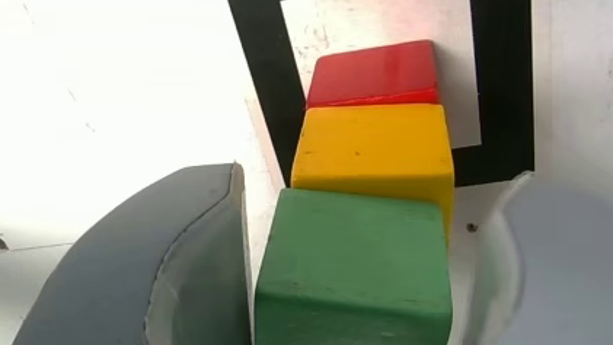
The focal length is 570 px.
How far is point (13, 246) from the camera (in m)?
0.306
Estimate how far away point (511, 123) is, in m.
0.207
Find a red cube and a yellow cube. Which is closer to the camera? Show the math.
Red cube: at (395, 74), depth: about 18.1 cm
Yellow cube: at (369, 149), depth: about 15.1 cm
Comparison: 15.1 < 18.1
Closer: yellow cube
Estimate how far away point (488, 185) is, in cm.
22.5
